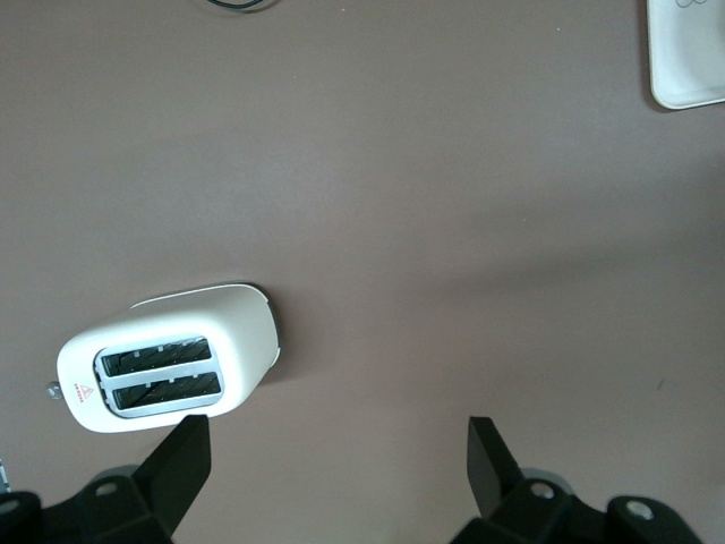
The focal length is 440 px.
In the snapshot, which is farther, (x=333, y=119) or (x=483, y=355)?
(x=483, y=355)

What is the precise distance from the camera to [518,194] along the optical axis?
59.7 centimetres

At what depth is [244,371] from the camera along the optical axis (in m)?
0.505

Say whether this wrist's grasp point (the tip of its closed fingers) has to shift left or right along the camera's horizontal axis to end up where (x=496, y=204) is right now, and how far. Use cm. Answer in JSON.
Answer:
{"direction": "right", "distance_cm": 18.9}

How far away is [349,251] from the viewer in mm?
622

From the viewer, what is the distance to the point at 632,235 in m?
0.599

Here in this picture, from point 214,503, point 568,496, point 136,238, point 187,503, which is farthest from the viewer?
point 214,503

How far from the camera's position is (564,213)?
59.8cm

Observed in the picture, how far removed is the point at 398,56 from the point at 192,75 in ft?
0.916

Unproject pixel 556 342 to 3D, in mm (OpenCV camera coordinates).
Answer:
(275, 95, 631)

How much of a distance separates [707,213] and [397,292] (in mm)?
434

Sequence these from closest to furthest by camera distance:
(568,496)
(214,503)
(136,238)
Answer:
(568,496), (136,238), (214,503)

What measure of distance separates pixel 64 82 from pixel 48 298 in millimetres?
313

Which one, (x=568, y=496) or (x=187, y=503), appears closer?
(x=568, y=496)

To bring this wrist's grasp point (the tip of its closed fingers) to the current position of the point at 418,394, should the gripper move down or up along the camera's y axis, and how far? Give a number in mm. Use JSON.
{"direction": "down", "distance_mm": 114}

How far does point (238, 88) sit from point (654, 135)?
1.830 ft

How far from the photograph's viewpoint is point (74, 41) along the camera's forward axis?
1.937ft

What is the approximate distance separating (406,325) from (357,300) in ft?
0.260

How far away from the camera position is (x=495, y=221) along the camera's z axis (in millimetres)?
605

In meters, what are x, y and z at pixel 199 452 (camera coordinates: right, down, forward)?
(-0.055, 0.058, 0.144)

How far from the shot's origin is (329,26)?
1.878 feet

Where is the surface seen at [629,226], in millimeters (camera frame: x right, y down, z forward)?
(361, -70, 597)

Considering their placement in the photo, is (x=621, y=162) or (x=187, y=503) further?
(x=621, y=162)

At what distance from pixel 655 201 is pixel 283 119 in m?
0.516

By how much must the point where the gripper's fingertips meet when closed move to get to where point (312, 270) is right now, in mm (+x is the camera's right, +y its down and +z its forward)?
(-67, -72, 465)

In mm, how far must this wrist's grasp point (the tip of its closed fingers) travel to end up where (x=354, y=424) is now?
529

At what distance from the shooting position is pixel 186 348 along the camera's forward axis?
1.742ft
